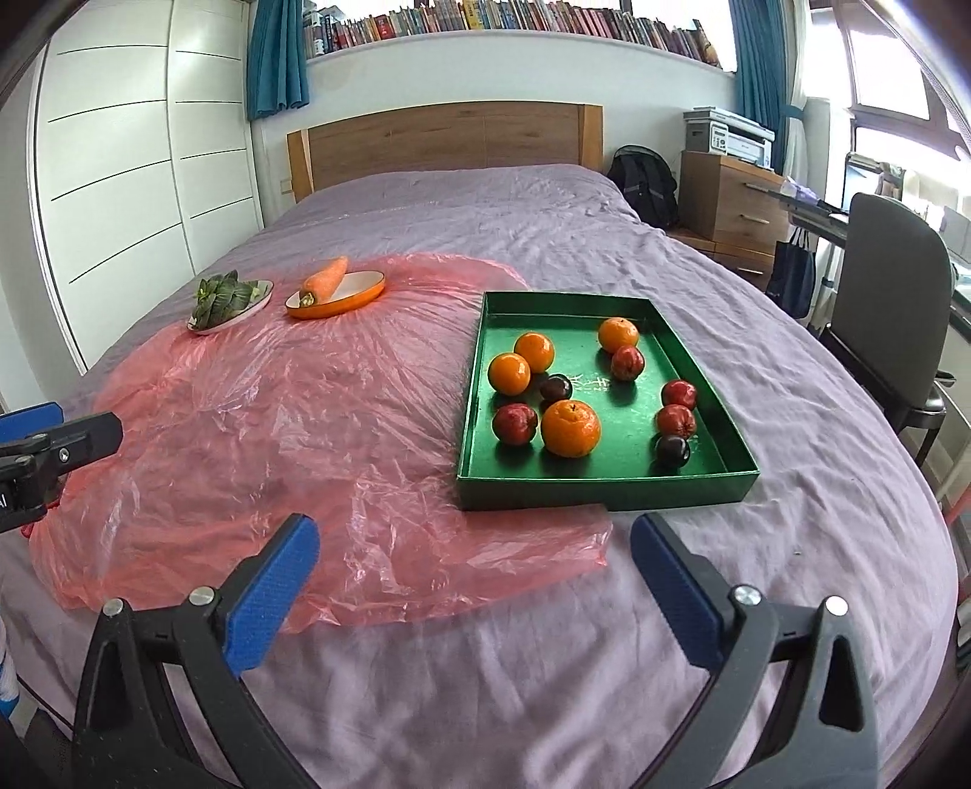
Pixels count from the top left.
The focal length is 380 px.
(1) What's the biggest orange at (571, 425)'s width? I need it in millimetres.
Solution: The width across the biggest orange at (571, 425) works out to 45 mm.
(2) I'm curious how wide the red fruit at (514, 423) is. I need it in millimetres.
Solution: The red fruit at (514, 423) has a width of 33 mm.
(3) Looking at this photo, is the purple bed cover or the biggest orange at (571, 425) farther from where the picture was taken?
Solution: When the purple bed cover and the biggest orange at (571, 425) are compared by camera distance, the farther is the biggest orange.
